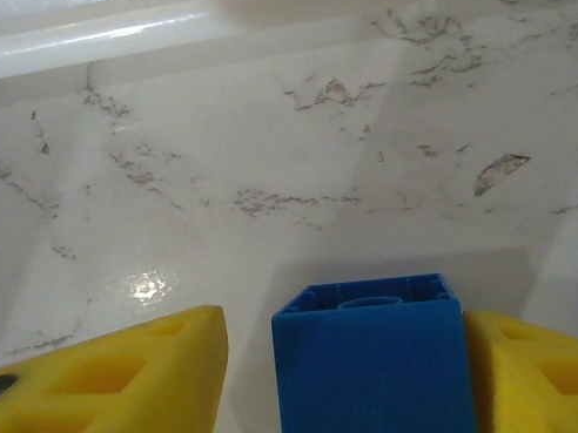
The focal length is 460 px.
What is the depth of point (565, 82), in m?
0.107
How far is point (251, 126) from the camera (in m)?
0.115
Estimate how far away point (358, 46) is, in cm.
11.4
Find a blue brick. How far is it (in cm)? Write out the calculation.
Location: (370, 363)
Edges: (276, 369), (467, 351)
Apparent span = sqrt((467 - 276)^2 + (369 - 351)^2) = 192 px
Physical span ≈ 3.1 cm
Depth = focal length * physical span / apparent span = 460 * 3.1 / 192 = 7.4 cm
